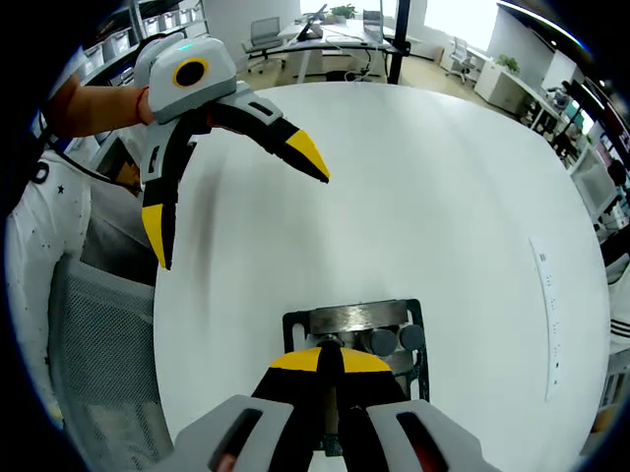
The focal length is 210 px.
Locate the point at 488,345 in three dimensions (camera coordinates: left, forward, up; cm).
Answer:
(-19.4, 16.7, -11.5)

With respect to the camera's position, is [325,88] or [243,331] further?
[325,88]

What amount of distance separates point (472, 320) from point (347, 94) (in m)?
0.454

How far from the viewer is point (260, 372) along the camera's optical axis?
0.173 metres

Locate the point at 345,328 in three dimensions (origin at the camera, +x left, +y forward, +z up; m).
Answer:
(-0.016, 0.148, -0.061)

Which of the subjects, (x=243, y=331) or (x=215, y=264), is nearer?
(x=243, y=331)

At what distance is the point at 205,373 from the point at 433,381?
243 millimetres

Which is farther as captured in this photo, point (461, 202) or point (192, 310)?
point (461, 202)

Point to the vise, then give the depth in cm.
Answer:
(395,313), 15.1 cm

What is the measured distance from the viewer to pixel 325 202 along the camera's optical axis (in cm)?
24.3

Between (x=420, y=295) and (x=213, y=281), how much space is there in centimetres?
22.7

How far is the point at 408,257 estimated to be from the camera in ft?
0.698

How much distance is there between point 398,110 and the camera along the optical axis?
1.067 feet

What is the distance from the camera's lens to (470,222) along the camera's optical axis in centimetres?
22.7

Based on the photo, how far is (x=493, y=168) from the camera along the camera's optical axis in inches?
10.65

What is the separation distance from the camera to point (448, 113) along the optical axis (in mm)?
334

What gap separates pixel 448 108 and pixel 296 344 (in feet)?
1.812

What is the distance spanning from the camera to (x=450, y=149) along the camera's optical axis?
0.282 meters
